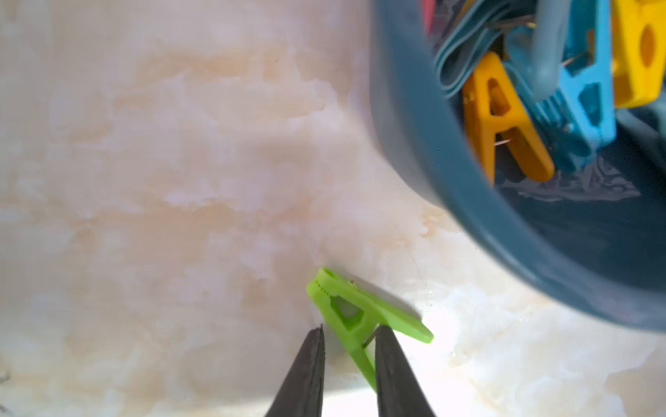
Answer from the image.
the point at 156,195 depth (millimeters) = 92
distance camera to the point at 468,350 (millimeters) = 106
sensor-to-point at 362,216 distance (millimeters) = 97
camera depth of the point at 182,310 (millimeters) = 96
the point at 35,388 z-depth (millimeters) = 95
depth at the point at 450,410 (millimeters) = 107
